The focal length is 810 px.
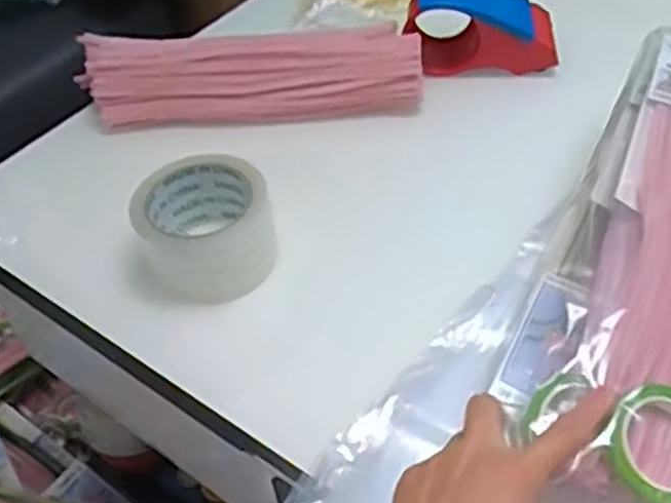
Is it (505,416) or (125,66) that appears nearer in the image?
(505,416)

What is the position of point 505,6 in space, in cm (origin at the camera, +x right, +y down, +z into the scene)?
(16.3, -23.6, 78.1)

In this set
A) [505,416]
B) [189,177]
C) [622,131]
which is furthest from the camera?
[189,177]

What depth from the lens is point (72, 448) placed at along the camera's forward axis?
1106 millimetres

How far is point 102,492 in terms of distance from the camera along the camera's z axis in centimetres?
101.1

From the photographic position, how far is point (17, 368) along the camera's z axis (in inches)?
45.14

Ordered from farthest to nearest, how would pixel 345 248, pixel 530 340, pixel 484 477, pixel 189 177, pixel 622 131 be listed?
pixel 345 248, pixel 189 177, pixel 622 131, pixel 530 340, pixel 484 477

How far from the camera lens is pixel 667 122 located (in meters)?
0.539

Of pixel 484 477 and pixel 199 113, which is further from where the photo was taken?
pixel 199 113

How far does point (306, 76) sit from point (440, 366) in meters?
0.356

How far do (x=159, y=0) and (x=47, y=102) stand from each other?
0.810 feet

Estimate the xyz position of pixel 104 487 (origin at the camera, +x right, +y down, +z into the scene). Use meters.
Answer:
(-0.292, 0.297, 1.015)

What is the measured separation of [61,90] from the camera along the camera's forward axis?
1.241 meters

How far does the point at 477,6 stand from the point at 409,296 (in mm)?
350

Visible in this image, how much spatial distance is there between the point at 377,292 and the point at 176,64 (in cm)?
35.1

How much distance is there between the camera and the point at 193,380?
89.9cm

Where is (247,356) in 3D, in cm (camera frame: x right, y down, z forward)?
(-10.0, 11.9, 91.4)

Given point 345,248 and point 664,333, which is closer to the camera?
point 664,333

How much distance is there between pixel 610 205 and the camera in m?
0.508

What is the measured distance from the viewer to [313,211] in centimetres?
90.2

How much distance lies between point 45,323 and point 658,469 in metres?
0.866

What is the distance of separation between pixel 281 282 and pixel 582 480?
0.541 metres

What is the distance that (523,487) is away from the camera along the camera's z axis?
1.203 ft
